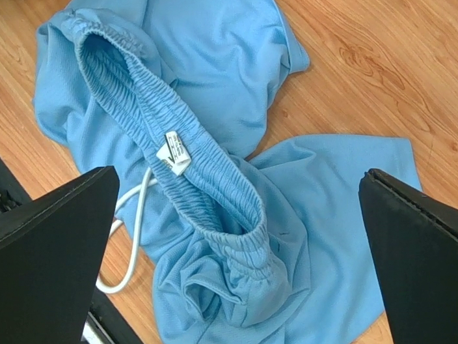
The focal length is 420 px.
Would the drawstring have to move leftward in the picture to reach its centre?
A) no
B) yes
A
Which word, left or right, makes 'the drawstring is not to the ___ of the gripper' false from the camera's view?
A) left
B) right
A
